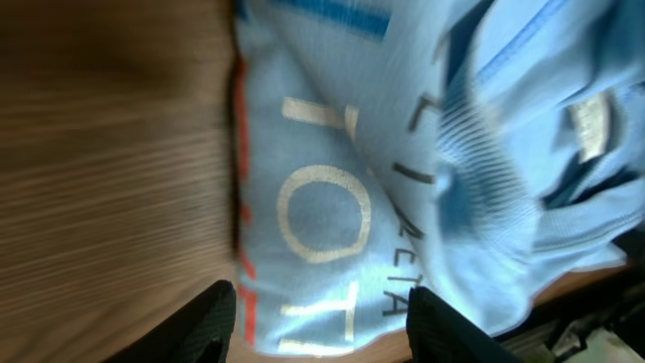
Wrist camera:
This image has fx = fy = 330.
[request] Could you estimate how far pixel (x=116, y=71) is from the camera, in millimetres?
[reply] 107 mm.
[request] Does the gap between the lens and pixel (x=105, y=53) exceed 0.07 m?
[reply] Yes.
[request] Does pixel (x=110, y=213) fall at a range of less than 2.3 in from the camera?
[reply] No.
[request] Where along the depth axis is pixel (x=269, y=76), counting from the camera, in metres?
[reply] 0.114 m.
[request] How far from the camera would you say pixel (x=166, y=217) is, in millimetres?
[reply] 145 mm.
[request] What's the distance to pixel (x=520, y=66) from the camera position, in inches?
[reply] 5.7 in.
